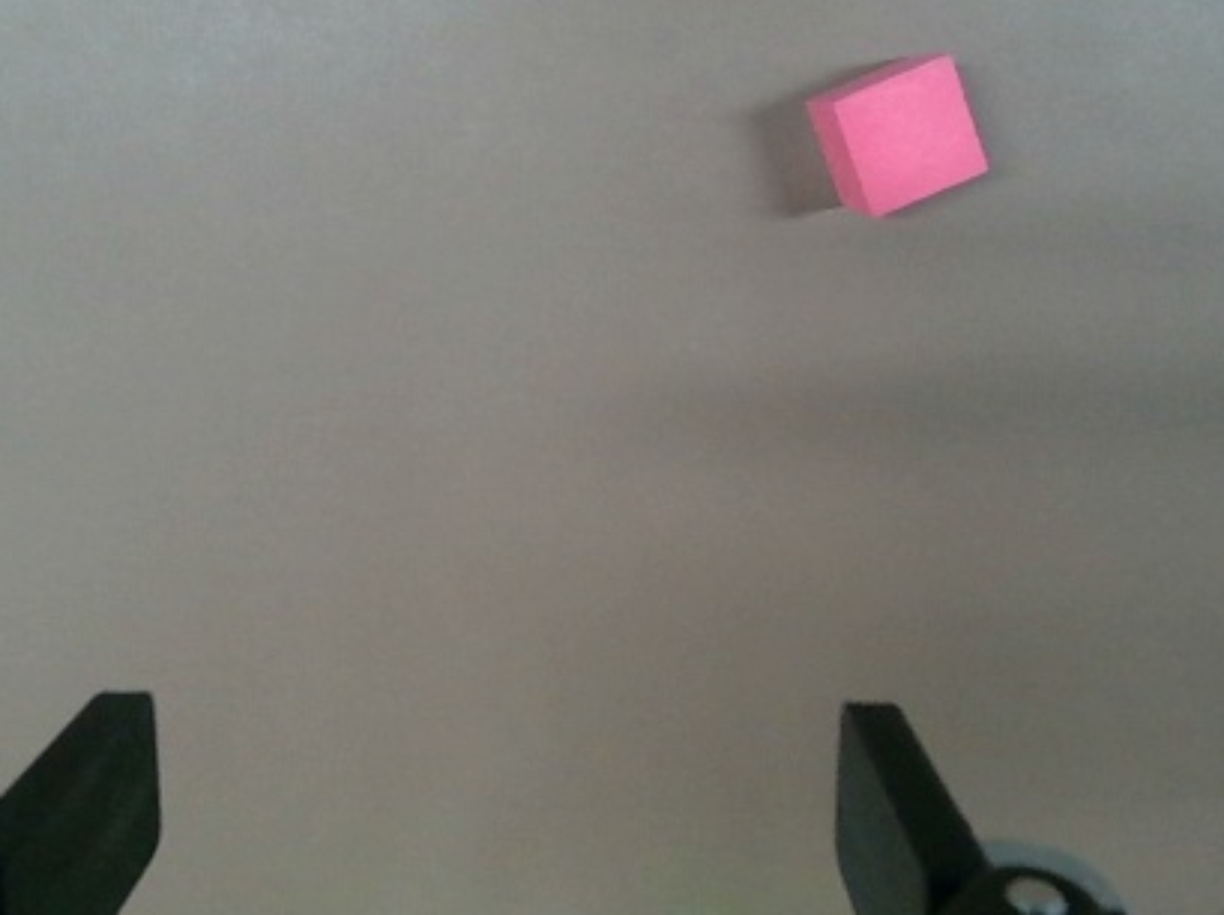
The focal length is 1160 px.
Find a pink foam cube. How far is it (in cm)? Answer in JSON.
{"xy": [899, 136], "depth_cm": 54.3}
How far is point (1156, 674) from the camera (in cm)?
67.0
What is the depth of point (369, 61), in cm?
59.4
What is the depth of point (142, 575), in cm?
65.7
